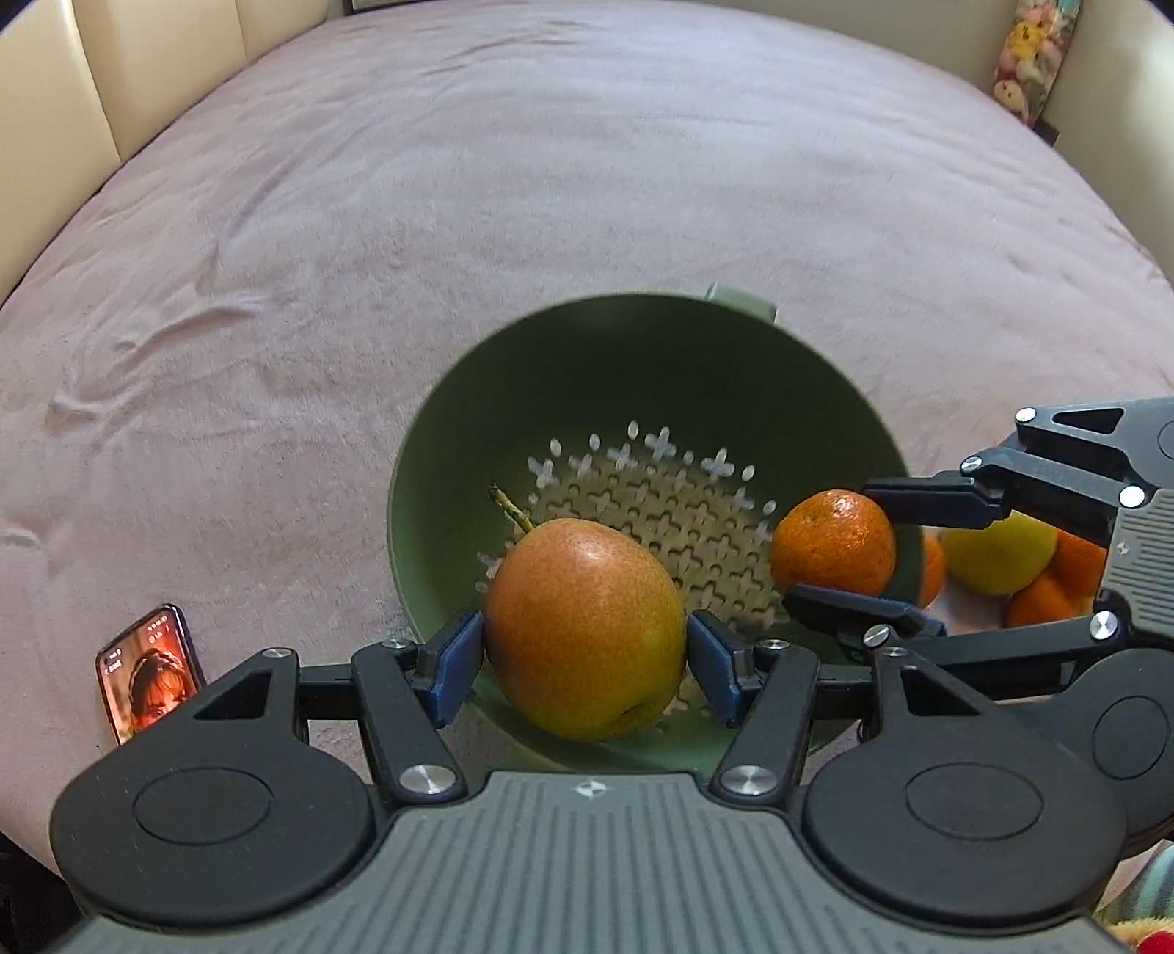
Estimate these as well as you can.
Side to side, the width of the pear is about 2.1 inches.
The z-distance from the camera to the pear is 5.1 inches.
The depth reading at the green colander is 8.5 inches.
